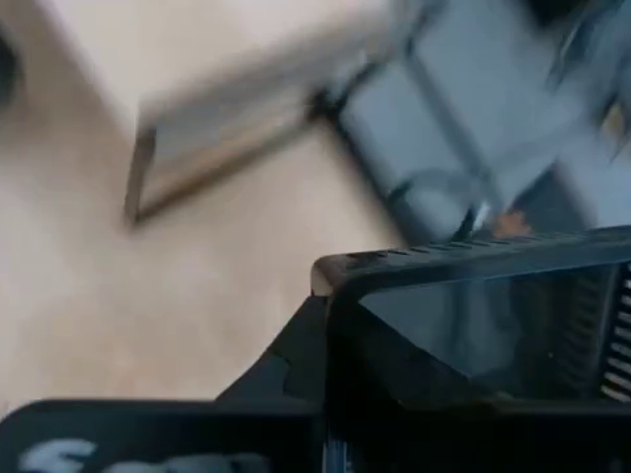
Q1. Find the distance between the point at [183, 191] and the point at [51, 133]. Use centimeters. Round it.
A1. 11

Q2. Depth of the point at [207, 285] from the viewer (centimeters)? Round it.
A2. 34

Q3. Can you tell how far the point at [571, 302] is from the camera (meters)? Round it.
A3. 0.14

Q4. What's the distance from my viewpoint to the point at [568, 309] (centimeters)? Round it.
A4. 14

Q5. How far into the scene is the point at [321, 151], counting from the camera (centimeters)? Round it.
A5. 42

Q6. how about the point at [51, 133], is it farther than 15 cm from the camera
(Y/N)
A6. Y

